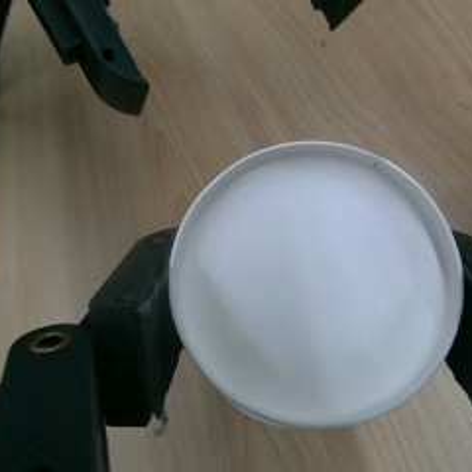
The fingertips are 0.10 m off the table.
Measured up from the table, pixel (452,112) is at 0.00 m.
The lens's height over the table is 0.20 m.
